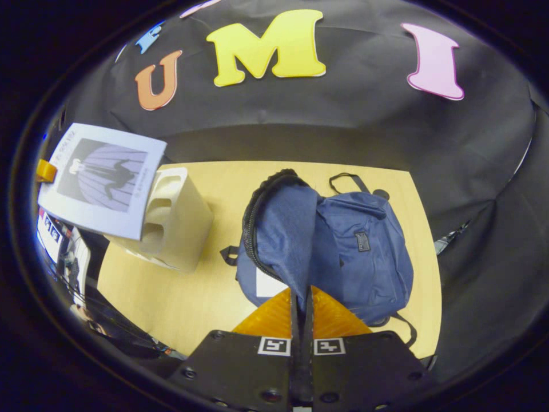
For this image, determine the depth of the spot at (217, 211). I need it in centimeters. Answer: Its depth is about 55.7 cm.
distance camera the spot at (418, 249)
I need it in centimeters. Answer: The depth is 35.3 cm.
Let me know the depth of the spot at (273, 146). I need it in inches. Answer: It's 24.0 in away.
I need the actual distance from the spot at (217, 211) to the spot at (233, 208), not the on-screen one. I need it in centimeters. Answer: 5.3 cm
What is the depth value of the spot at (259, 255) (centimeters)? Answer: The spot at (259, 255) sits about 14.9 cm away.
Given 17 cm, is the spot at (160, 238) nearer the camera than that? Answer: No.
